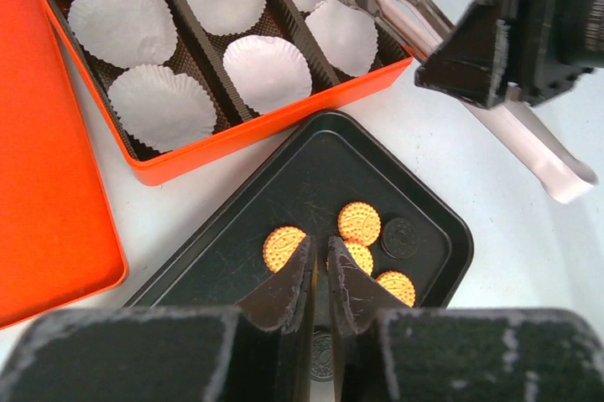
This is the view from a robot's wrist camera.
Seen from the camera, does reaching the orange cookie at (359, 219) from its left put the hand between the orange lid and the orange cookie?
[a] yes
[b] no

a

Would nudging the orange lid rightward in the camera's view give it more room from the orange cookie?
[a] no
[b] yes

a

